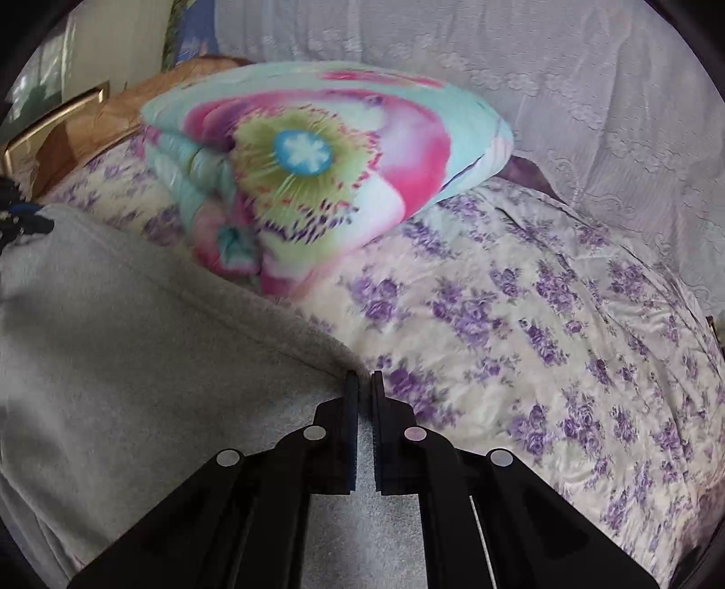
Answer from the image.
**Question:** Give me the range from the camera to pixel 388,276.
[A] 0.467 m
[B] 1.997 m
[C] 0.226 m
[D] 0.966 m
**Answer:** C

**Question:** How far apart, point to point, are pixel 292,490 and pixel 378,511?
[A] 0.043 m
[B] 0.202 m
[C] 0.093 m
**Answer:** C

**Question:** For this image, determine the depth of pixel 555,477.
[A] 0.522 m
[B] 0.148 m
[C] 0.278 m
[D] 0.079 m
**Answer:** B

